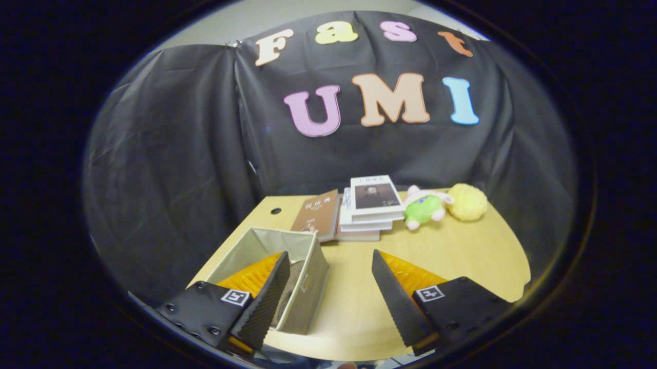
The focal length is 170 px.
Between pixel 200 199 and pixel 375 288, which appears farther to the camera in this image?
pixel 200 199

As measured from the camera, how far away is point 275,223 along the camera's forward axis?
0.703m

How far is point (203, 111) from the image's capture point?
577 mm

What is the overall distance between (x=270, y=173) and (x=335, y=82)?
759mm

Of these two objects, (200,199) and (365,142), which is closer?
(200,199)

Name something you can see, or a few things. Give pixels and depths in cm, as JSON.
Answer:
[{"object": "brown book", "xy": [318, 212], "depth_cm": 61.8}, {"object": "wooden table", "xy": [451, 256], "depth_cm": 38.3}, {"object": "yellow fluffy ball", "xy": [467, 201], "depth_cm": 47.4}, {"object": "beige fabric storage box", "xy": [308, 279], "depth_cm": 28.4}]

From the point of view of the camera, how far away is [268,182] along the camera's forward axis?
106.6 centimetres

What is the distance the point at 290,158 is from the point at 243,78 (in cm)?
70.5

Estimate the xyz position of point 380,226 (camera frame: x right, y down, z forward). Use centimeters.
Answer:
(14.9, 13.0, 51.1)

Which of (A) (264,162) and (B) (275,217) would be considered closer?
(B) (275,217)

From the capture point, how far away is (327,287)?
37.6 cm

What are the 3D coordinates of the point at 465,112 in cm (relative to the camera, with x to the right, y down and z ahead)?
(72.9, -50.1, 61.2)

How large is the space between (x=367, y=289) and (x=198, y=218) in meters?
0.822

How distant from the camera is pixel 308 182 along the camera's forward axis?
1.062 meters

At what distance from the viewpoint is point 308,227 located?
54.6cm

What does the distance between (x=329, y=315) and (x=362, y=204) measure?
39.8 cm

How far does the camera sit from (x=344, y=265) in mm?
442

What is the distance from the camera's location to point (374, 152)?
90.0 cm
